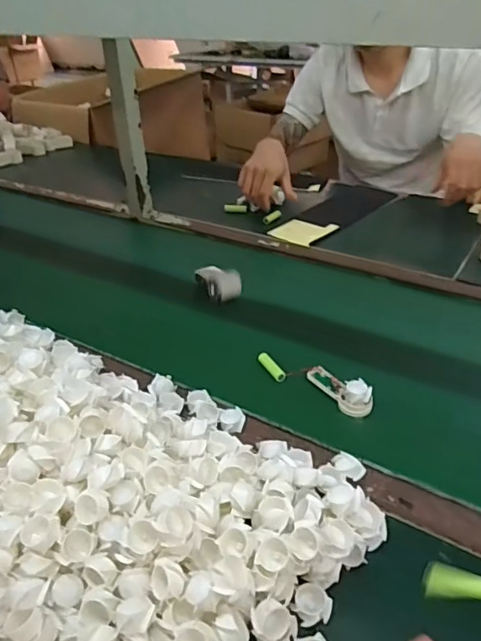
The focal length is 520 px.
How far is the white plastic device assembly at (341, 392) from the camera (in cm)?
63.2
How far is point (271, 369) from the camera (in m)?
0.678
